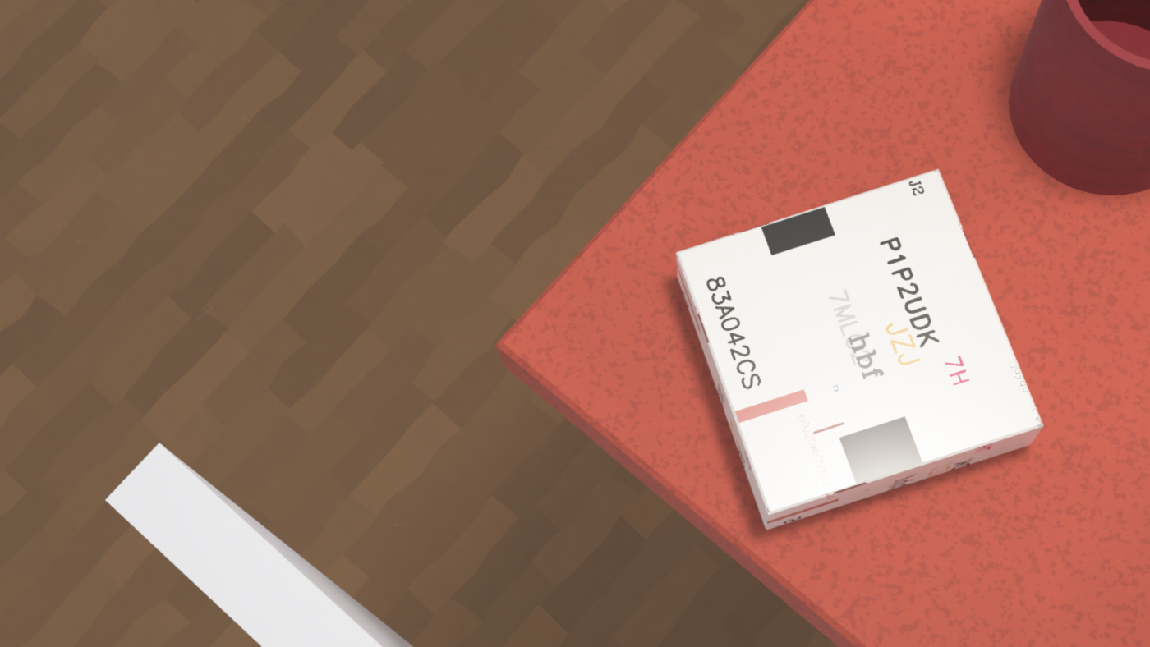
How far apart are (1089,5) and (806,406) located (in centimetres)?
17.6

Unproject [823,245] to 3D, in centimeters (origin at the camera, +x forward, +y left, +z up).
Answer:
(58.4, -8.1, 2.5)

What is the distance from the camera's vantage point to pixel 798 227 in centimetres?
58.7

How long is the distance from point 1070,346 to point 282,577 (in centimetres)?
28.5

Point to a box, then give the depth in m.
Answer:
(856,349), 0.573 m

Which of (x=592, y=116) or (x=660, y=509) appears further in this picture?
(x=592, y=116)

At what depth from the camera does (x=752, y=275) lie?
583 mm

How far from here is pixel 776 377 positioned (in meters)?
0.572

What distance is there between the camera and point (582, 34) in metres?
1.376

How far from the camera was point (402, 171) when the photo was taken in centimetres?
135.3

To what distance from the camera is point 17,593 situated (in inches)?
50.23

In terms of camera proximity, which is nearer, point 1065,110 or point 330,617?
point 330,617

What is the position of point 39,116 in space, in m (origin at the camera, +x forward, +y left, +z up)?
(1.389, 0.418, 0.162)

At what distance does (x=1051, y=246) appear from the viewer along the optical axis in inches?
23.88

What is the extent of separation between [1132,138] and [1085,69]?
0.122ft

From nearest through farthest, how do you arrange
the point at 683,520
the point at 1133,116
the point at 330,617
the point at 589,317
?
the point at 330,617
the point at 1133,116
the point at 589,317
the point at 683,520

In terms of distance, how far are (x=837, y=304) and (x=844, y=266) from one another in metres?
0.013

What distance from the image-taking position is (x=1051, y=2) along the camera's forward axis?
0.545 meters
